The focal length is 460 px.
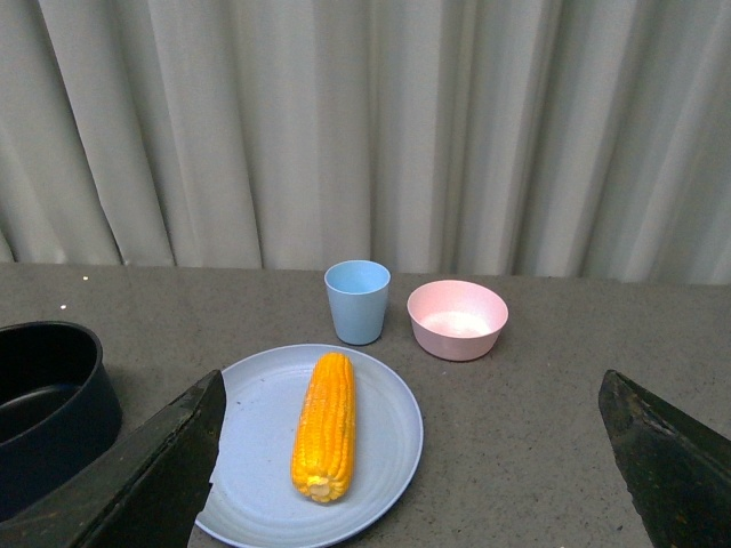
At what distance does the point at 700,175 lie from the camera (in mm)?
626

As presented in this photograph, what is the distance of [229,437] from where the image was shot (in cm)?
43.0

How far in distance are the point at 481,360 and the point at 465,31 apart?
0.407m

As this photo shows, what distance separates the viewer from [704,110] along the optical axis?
0.559 m

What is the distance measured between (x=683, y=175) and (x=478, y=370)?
0.397 metres

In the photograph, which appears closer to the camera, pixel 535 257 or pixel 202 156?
pixel 202 156

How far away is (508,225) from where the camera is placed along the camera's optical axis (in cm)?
67.1

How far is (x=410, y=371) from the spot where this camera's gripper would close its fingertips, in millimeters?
427

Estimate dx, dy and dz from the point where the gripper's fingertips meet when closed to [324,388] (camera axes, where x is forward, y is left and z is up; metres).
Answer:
(0.323, 0.046, -0.079)

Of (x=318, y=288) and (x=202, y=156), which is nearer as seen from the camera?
(x=202, y=156)

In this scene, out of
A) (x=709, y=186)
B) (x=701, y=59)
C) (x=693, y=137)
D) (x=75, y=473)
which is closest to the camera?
(x=75, y=473)

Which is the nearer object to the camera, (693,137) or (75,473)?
(75,473)

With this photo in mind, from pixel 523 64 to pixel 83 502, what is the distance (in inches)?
24.45

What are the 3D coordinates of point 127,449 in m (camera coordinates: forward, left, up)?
(0.073, 0.038, -0.027)

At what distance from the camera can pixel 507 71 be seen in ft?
1.875

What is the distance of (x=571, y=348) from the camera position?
54.8 cm

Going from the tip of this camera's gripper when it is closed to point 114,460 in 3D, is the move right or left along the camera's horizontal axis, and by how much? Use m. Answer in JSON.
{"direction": "left", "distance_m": 0.047}

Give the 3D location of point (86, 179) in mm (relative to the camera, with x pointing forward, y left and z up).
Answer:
(662, 411, 147)

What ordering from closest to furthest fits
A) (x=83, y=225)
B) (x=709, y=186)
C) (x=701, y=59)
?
(x=701, y=59) → (x=709, y=186) → (x=83, y=225)

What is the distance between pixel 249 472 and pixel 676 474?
0.381 m

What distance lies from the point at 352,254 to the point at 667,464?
0.630 metres

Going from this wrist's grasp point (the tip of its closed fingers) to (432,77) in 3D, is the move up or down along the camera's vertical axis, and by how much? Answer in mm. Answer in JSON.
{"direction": "up", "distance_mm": 276}

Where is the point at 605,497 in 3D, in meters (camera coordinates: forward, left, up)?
(0.378, -0.201, -0.183)

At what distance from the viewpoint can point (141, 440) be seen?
0.245 feet

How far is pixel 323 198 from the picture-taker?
2.114 feet

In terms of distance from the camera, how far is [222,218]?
67.3 cm

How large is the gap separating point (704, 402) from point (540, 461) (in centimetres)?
20.8
